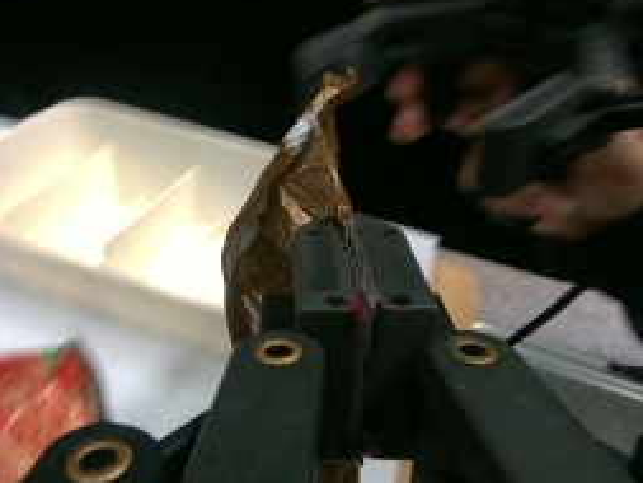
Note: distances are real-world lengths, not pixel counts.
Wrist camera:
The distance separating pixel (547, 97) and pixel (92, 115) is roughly 15in.
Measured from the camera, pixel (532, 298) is 60in away.
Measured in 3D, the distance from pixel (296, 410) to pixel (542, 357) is 57in.
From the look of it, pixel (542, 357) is 54in from the camera.
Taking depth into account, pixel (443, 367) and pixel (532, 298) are 62in apart.
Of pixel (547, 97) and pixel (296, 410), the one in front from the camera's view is pixel (296, 410).
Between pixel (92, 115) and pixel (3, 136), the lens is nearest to pixel (3, 136).
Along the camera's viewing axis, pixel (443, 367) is 3in out.
